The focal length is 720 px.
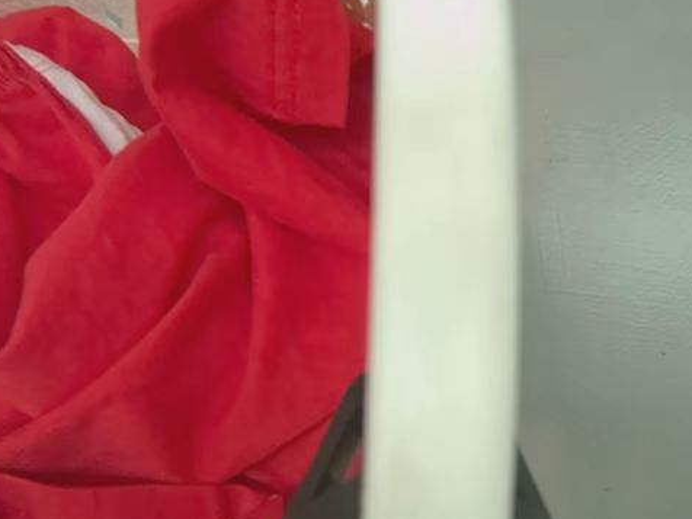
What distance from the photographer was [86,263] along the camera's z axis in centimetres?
15.5

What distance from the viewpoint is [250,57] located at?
0.508ft

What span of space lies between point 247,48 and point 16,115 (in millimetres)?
55

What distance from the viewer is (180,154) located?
0.528ft

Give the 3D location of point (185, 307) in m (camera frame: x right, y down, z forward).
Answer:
(-0.033, 0.010, 0.156)

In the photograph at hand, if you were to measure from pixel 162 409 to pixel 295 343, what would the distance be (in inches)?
1.23

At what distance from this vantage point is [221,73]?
15.6 centimetres

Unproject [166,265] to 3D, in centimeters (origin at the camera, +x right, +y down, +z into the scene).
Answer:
(-3.7, 0.2, 16.0)

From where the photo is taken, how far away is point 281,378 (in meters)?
0.16

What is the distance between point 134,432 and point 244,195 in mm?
54

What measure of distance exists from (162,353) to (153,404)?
0.036 ft

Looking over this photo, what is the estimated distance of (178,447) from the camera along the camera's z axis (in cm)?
15.7

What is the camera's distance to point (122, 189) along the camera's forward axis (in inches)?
6.19

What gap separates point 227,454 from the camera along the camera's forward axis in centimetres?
15.9

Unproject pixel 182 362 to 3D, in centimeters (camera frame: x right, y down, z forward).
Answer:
(-3.4, 2.2, 15.7)

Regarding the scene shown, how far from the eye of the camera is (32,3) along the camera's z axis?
19.9 cm
